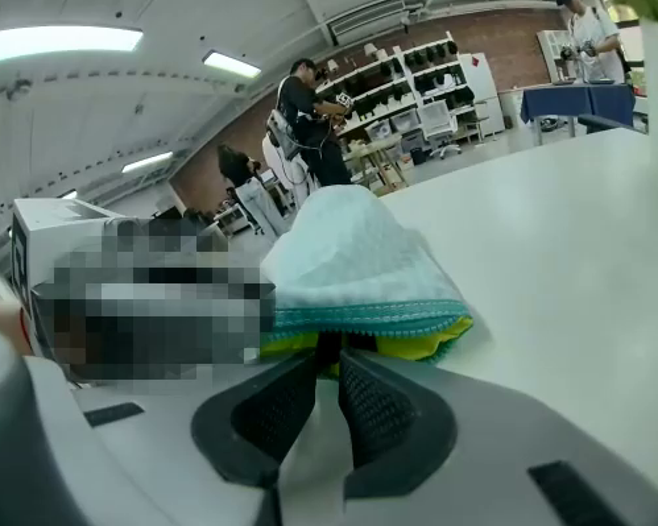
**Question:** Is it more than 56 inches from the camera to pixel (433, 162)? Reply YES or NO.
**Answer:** YES

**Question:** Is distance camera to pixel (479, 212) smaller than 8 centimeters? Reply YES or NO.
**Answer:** NO

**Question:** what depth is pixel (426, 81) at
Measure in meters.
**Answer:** 2.350 meters

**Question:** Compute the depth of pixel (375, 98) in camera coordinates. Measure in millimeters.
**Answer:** 2701 millimeters

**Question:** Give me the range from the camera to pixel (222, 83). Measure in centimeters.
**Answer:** 246.6 centimeters

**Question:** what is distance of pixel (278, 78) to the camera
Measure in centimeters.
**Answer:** 292.8 centimeters

